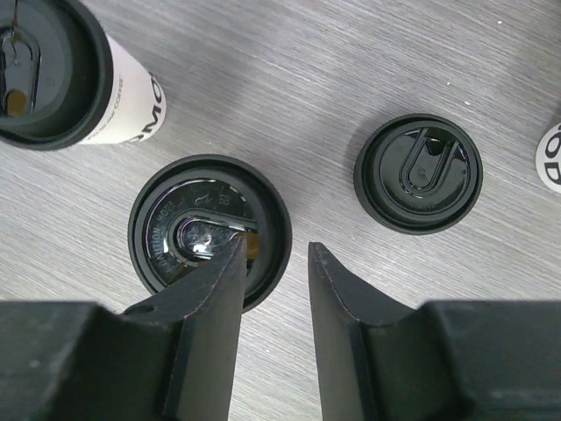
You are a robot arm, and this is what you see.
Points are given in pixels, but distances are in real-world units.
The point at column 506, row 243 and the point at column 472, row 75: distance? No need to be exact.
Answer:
14 centimetres
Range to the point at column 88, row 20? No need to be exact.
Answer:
18 centimetres
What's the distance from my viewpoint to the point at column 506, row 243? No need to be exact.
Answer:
28 centimetres
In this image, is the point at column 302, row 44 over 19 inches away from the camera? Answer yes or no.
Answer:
no
